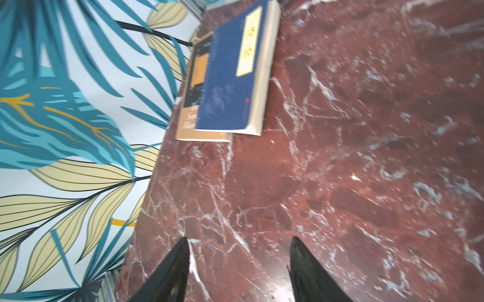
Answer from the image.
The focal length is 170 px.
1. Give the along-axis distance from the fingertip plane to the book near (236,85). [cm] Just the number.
20.7
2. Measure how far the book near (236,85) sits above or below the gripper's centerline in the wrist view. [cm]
up 5.3
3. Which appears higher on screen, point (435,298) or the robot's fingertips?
the robot's fingertips
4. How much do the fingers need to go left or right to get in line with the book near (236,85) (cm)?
left 0.4
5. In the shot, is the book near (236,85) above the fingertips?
yes
